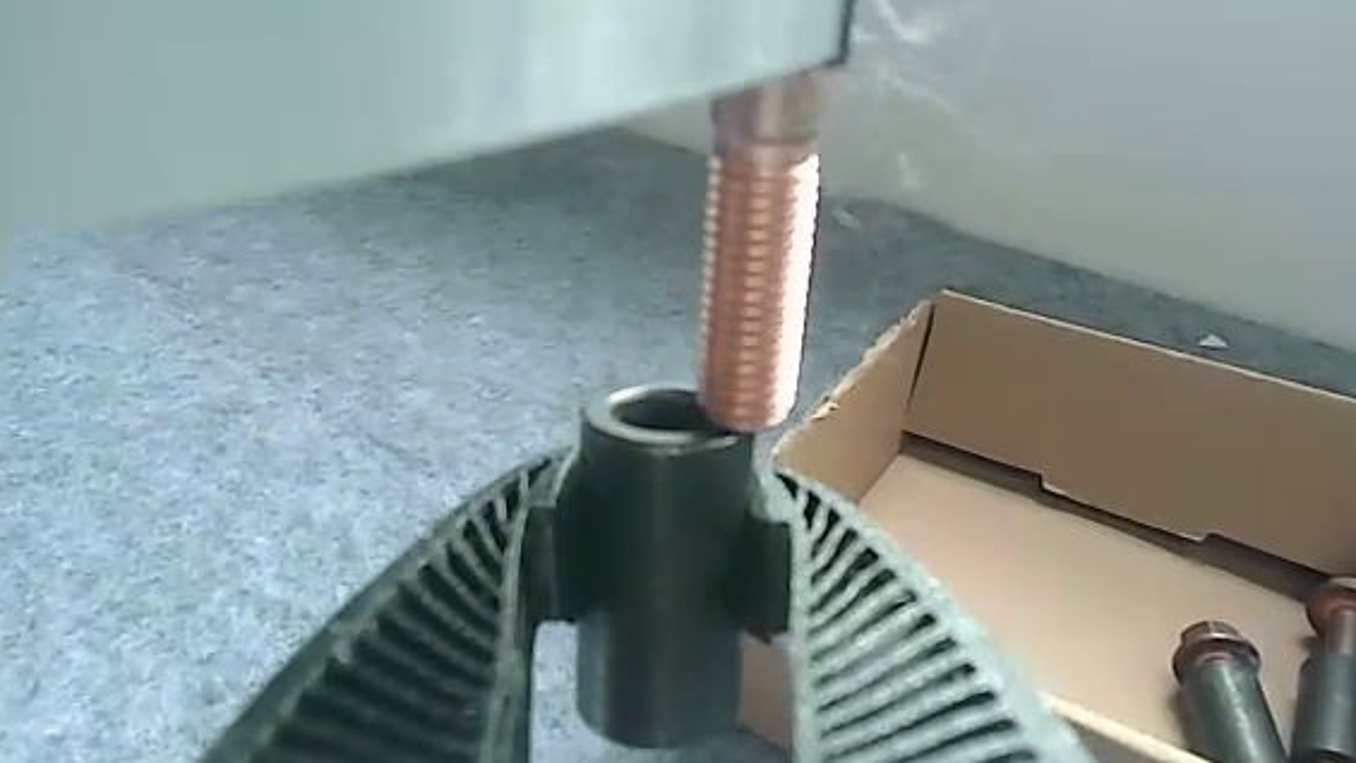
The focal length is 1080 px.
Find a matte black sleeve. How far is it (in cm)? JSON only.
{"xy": [654, 605], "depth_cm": 10.7}
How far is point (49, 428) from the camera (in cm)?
39.1
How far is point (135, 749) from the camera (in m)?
0.265
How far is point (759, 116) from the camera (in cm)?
9.8
